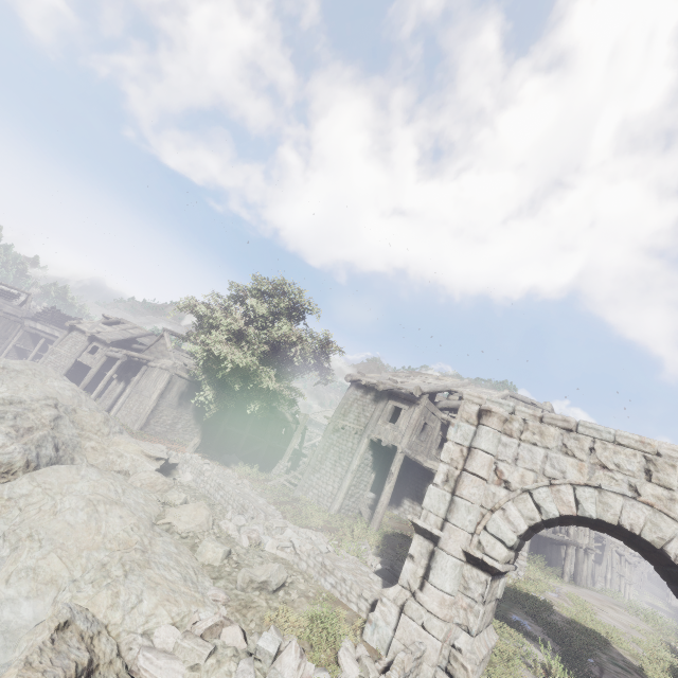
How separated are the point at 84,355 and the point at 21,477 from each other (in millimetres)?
29423

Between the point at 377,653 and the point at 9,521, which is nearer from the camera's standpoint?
the point at 377,653

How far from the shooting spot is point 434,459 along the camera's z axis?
64.5 ft

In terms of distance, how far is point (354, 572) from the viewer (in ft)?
34.0

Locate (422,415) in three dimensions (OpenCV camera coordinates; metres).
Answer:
(4.47, 4.13, 18.22)

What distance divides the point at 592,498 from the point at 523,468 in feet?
4.53

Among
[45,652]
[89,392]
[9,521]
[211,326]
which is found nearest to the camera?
[45,652]

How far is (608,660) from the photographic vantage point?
32.8ft

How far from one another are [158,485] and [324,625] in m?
7.98

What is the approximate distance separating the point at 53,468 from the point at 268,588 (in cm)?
787

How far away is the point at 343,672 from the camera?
643 centimetres

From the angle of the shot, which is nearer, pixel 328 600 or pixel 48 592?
pixel 48 592

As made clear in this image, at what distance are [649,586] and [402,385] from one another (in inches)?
3967

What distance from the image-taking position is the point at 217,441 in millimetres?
27219

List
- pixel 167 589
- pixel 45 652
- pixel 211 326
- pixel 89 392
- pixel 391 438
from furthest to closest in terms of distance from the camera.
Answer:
pixel 89 392, pixel 211 326, pixel 391 438, pixel 167 589, pixel 45 652

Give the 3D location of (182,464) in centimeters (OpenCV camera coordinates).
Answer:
(-782, 628, 1697)

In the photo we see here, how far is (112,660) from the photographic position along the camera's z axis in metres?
5.61

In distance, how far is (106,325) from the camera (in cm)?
3775

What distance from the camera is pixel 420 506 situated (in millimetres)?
19844

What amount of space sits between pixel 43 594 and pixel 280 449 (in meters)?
26.3

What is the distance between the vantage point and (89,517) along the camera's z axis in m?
8.91

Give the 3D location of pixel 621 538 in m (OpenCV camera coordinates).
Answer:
(6.81, 4.82, 8.18)

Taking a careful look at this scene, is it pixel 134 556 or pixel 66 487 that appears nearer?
pixel 134 556
